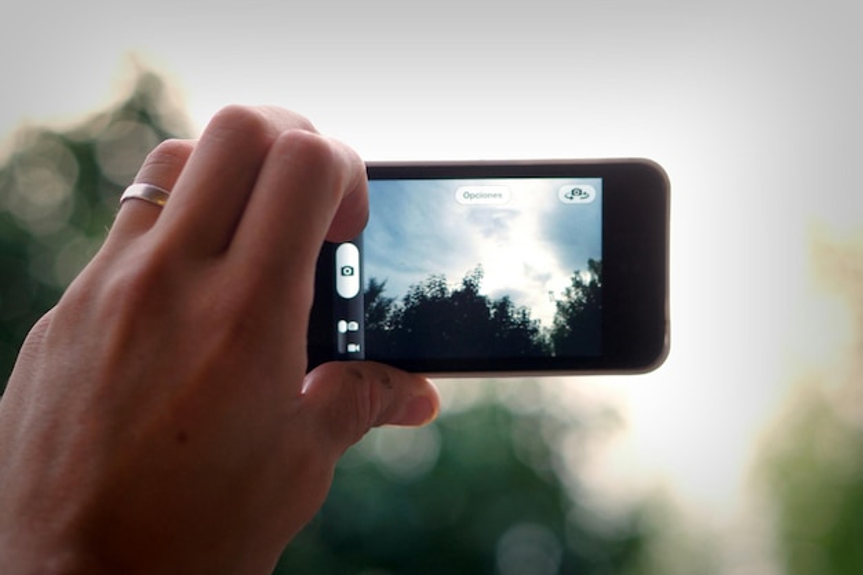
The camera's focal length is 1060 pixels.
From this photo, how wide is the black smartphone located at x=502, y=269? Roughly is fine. 2 in
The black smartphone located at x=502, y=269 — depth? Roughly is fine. 12 in
